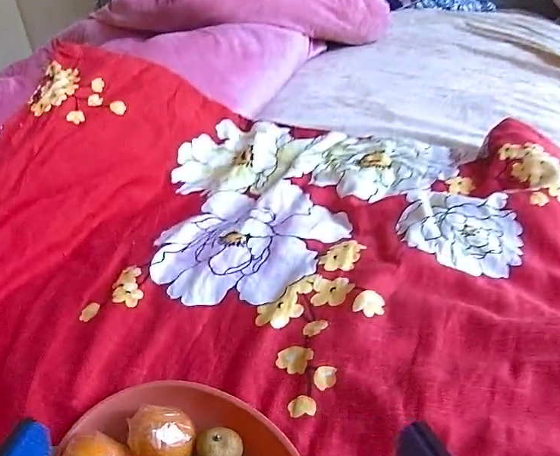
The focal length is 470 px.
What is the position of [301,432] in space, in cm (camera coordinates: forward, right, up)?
(23.5, 1.4, -10.9)

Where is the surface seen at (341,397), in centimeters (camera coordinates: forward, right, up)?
(24.6, 3.6, -9.2)

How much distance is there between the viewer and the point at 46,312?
1.079 feet

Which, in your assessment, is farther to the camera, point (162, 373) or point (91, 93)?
point (91, 93)

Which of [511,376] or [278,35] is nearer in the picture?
[511,376]

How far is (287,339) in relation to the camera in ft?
0.932

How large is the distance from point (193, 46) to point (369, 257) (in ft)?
1.396

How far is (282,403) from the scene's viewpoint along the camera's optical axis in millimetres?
252

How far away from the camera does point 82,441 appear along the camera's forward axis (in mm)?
206

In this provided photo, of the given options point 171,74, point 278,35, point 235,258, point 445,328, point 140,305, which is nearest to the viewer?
point 445,328

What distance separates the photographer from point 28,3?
2.300 metres

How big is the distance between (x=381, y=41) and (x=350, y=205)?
31.42 inches

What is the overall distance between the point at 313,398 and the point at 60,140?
1.101 ft

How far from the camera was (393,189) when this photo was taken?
1.415ft

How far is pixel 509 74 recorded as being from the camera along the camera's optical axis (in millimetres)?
769

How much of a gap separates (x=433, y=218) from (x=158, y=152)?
28.4cm

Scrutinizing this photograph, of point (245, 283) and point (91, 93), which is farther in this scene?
point (91, 93)

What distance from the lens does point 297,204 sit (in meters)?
0.413

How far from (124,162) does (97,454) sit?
315 millimetres

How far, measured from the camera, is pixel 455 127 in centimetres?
57.8

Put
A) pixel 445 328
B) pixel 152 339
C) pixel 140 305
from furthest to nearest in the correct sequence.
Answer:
1. pixel 140 305
2. pixel 152 339
3. pixel 445 328

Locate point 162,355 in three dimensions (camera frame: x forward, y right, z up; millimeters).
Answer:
(287, -76, -82)

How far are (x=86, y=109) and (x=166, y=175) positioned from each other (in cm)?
11.2
